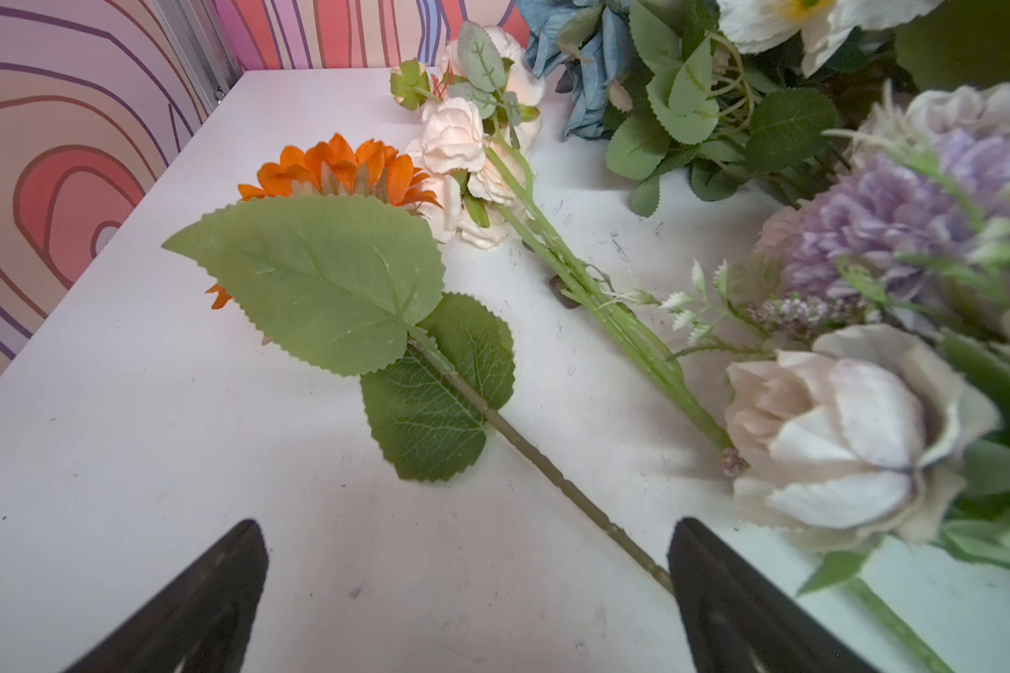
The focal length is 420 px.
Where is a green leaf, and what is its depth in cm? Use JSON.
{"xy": [328, 269], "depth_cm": 16.2}
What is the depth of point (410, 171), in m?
0.192
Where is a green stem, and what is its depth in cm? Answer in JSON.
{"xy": [884, 616], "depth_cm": 12.8}
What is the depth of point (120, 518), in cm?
16.3
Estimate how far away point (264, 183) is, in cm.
15.5
